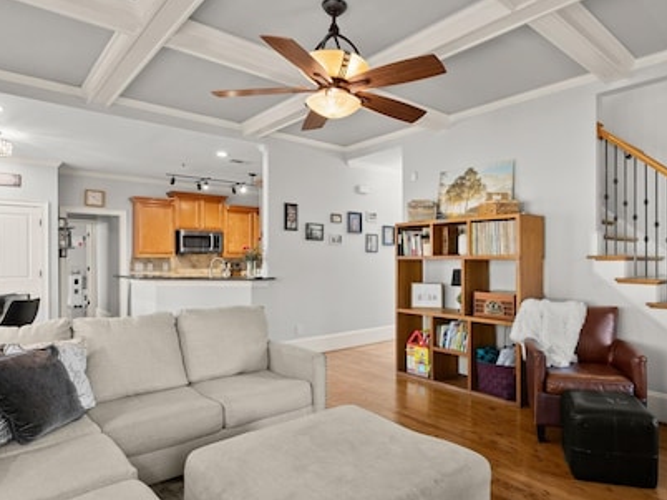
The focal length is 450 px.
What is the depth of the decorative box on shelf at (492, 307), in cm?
412.1
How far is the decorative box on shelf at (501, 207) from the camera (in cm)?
408.2
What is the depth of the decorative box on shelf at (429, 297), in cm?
477.3
